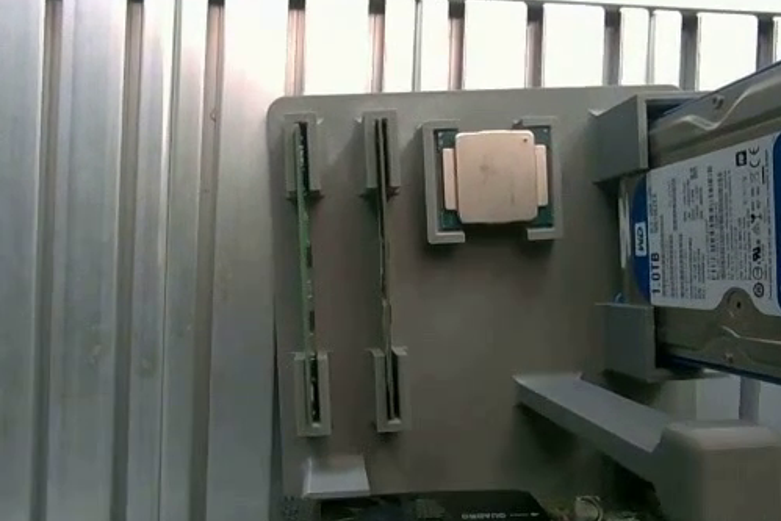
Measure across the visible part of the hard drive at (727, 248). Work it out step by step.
Actual span ≈ 10.2 cm
Opposite edges: (727, 86), (727, 368)
Apparent span = 368 - 86 = 282 px
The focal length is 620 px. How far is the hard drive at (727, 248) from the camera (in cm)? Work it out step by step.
Distance = focal length × actual span / apparent span = 620 × 10.2 / 282 = 22.4 cm
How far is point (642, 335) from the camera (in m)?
0.270
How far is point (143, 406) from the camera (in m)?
0.306
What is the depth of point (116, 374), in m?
0.306
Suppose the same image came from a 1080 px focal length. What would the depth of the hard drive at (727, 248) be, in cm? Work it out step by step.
Distance = focal length × actual span / apparent span = 1080 × 10.2 / 282 = 39.1 cm
